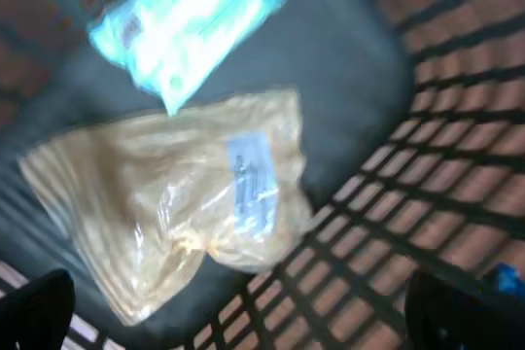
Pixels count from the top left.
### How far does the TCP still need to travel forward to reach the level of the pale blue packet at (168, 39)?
Approx. 0.177 metres.

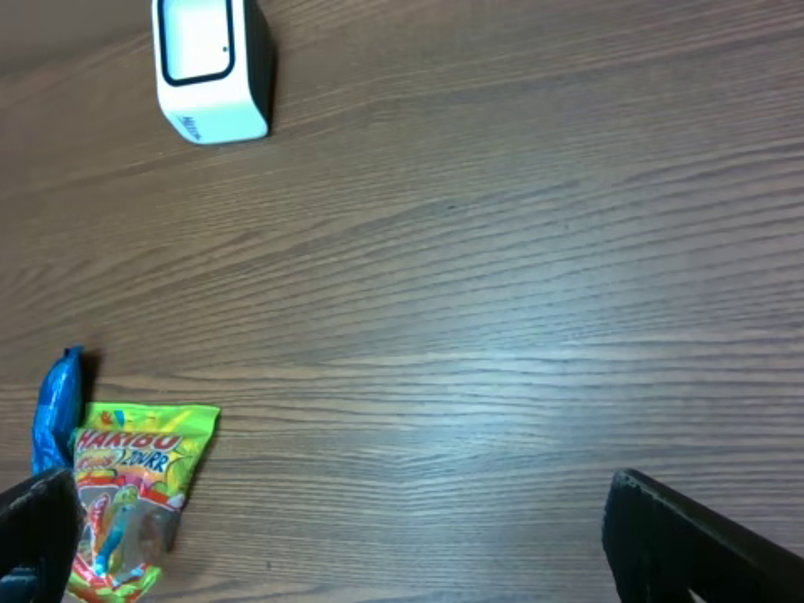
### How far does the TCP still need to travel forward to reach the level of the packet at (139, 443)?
Approx. 0.271 metres.

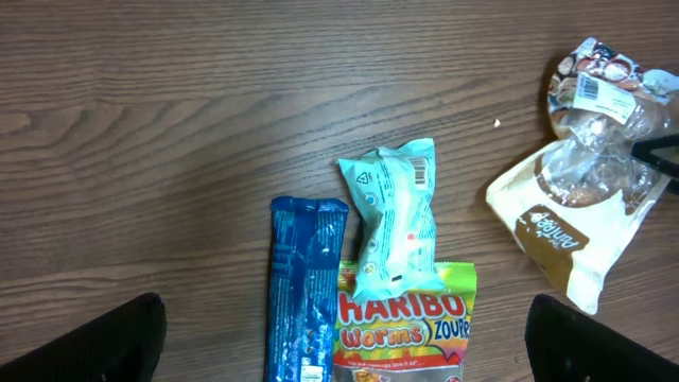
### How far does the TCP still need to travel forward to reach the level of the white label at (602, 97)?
Approx. 0.232 metres.

